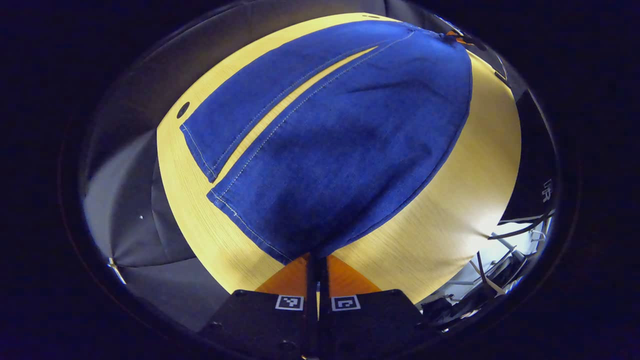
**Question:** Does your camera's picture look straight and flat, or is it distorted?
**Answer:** It's distorted, with a strong fisheye curve and dark corners around a rounded view.

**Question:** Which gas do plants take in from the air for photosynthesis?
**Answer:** Carbon dioxide

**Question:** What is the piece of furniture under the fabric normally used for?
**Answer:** It's a table, which is normally used for putting things on or working at.

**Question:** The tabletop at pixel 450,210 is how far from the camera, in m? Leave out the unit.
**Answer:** 0.130

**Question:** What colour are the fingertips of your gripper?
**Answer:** My gripper's fingertips are orange.

